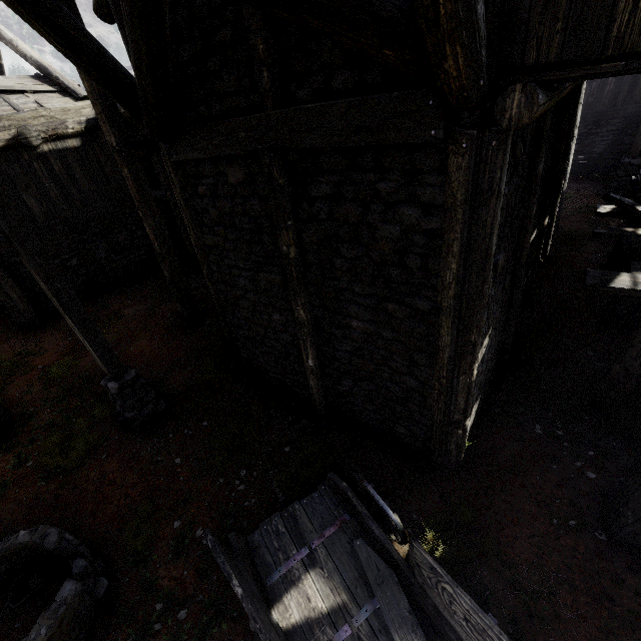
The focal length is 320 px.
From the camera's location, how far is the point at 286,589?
384 cm

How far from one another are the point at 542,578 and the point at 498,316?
139 inches

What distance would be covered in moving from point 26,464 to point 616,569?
9.90 metres

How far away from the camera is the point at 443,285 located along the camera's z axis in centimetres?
362

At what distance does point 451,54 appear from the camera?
7.50ft

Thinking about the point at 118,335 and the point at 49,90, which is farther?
the point at 49,90

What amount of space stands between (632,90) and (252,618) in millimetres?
19905

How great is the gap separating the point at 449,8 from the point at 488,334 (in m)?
3.77

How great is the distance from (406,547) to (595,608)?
2.22 meters

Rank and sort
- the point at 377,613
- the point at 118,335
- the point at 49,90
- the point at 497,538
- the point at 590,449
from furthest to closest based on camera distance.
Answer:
1. the point at 49,90
2. the point at 118,335
3. the point at 590,449
4. the point at 497,538
5. the point at 377,613

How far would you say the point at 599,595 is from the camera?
12.9 feet

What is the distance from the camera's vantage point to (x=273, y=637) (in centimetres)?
315

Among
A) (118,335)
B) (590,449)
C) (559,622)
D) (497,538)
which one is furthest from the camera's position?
(118,335)

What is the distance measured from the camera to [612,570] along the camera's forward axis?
4.11 m

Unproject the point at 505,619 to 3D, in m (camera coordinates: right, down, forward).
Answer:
(2.25, 3.64, 3.90)

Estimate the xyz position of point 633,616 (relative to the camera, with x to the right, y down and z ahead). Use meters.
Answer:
(3.68, 3.48, 3.76)

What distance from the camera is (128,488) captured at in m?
5.82

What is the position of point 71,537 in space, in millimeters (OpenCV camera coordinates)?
(-3655, 3185, 4707)

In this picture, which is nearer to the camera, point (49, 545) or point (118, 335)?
point (49, 545)

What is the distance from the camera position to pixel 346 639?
337 cm

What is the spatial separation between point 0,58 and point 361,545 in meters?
19.8

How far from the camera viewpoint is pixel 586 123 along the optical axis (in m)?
13.6

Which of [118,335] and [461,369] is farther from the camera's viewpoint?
[118,335]
